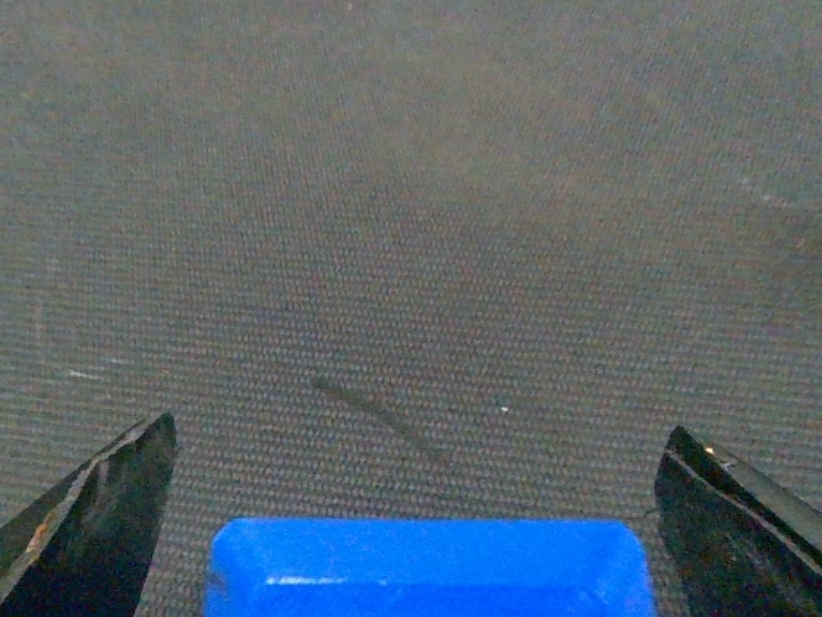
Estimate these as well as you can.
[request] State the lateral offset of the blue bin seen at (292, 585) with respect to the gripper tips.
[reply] Left 18 mm.
